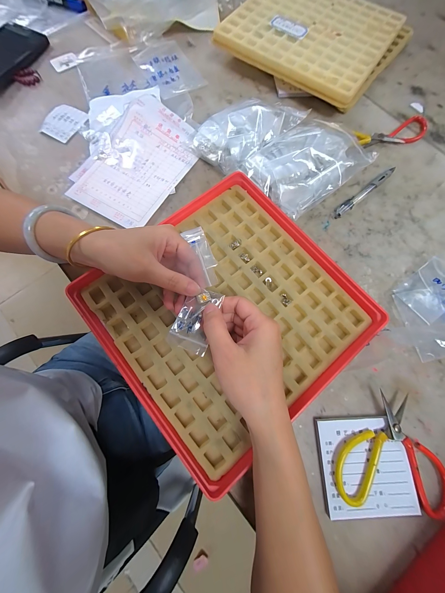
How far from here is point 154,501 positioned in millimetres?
358

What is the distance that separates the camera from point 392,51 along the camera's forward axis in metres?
0.368

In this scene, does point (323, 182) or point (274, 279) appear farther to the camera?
point (323, 182)

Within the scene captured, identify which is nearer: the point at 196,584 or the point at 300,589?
the point at 300,589

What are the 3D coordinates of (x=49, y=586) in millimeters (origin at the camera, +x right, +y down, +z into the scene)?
(-111, 186, 128)

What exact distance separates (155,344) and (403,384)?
0.311m

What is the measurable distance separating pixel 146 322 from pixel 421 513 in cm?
36.7

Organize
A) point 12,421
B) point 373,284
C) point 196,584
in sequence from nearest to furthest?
point 12,421 → point 373,284 → point 196,584

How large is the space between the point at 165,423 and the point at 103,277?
18.3 centimetres

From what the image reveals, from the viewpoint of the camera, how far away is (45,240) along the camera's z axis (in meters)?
0.212

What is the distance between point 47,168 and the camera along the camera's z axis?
1.010 feet

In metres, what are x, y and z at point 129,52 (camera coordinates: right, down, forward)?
(-0.171, -0.449, 0.369)

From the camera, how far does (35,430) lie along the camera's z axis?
0.199 m

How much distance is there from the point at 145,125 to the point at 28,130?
8.03 inches

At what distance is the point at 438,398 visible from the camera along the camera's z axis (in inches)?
9.72

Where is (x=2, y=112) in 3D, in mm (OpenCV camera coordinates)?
(-379, -316, 344)

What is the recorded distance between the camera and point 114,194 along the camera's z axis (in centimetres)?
29.4

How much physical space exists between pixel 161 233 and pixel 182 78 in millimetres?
377

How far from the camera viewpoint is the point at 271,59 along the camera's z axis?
321 mm

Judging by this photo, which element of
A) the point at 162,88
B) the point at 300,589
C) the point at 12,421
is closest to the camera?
the point at 300,589

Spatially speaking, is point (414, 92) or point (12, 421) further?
point (414, 92)

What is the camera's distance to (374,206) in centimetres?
31.0

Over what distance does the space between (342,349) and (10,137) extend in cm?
59.6
